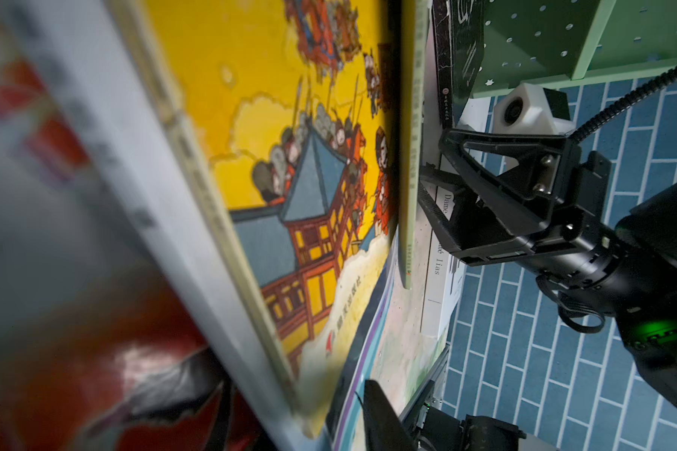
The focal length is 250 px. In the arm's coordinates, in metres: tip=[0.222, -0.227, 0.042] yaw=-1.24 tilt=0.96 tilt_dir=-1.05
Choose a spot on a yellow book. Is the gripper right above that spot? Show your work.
Yellow book: at (270, 80)
Where the gripper would land: (327, 392)
Error right in the picture ~ -0.018 m
Error up in the picture ~ 0.091 m
Picture right, in the arm's axes = (cos(yaw), sin(yaw)) = (cos(-1.24), sin(-1.24)) = (0.325, -0.946)
Picture up, in the arm's axes = (-sin(yaw), cos(yaw)) = (0.946, 0.325)
Move = error right * picture right + error up * picture up = -0.018 * (0.325, -0.946) + 0.091 * (0.946, 0.325) = (0.080, 0.047) m
Target = tip + move = (0.222, -0.227) + (0.080, 0.047) = (0.302, -0.180) m
Length of the move = sqrt(0.080**2 + 0.047**2) = 0.093 m
Lined up (within 0.02 m)? 0.093 >= 0.02, so no
